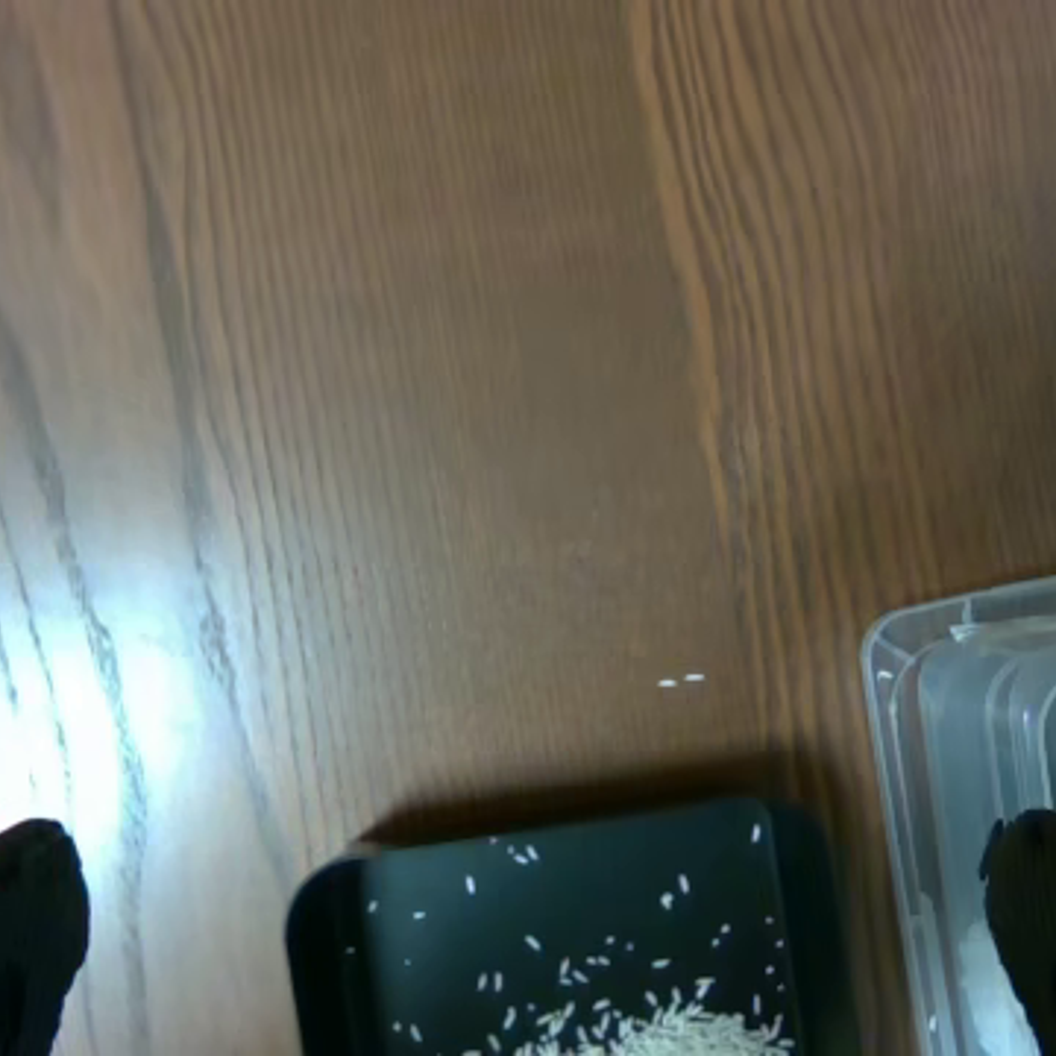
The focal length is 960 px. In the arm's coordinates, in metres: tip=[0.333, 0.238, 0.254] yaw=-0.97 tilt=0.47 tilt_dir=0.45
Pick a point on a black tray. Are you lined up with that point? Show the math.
Black tray: at (576, 881)
Spot straight below the gripper: (472, 627)
Error right in the image ≈ 0.040 m
Error up in the image ≈ -0.096 m
Image right, in the arm's axes = (cos(yaw), sin(yaw)) = (cos(-0.97), sin(-0.97)) = (0.565, -0.825)
Image up, in the arm's axes = (-sin(yaw), cos(yaw)) = (0.825, 0.565)
Move = error right × image right + error up × image up = 0.040 × (0.565, -0.825) + (-0.096) × (0.825, 0.565) = (-0.057, -0.087) m
Goal = tip + move = (0.333, 0.238) + (-0.057, -0.087) = (0.276, 0.151) m
Length of the move = √((-0.057)² + (-0.087)²) = 0.104 m
Lined up (within 0.02 m)? 0.104 ≥ 0.02, so no
